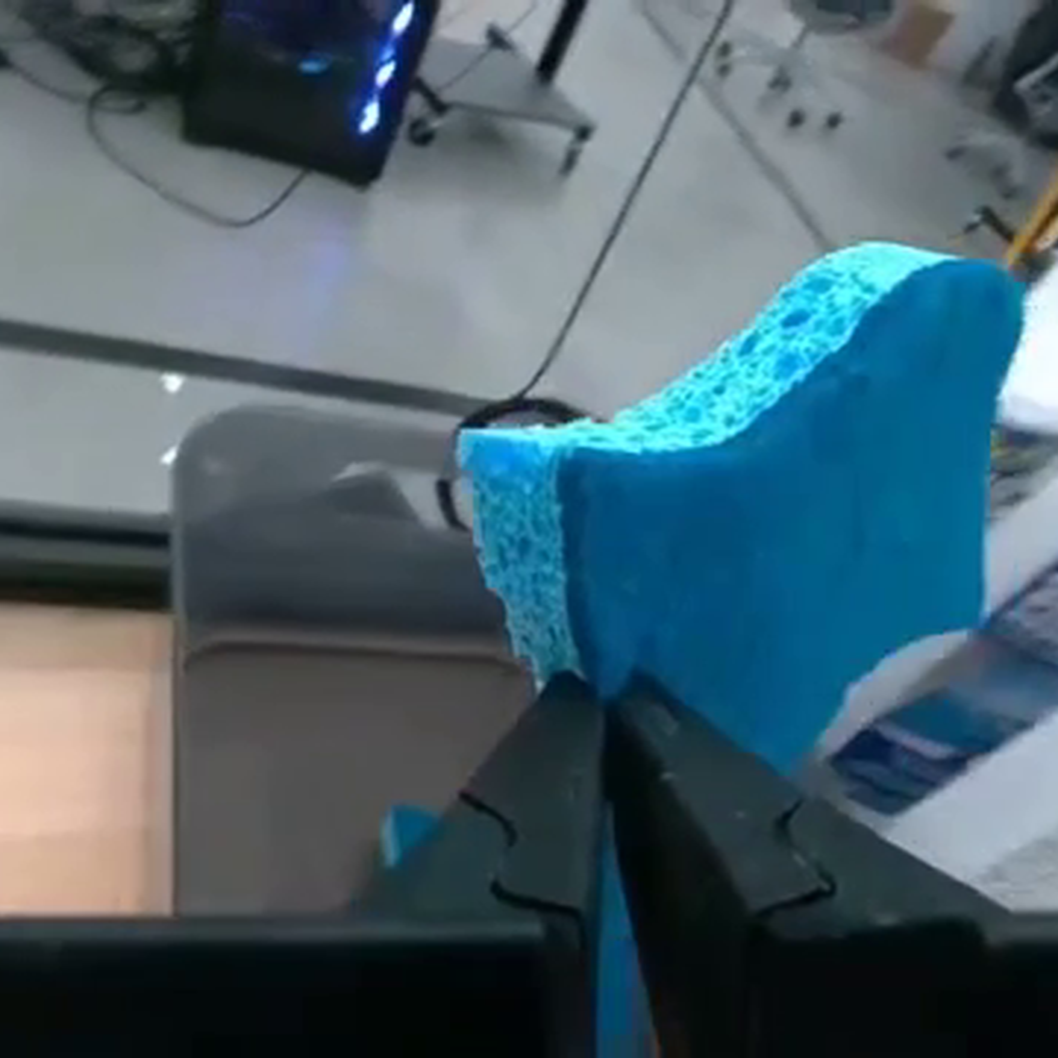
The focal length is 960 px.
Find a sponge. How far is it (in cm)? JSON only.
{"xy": [736, 533], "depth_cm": 10.5}
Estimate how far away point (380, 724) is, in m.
0.275
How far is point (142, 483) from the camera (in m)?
1.427
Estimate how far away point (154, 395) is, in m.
1.563
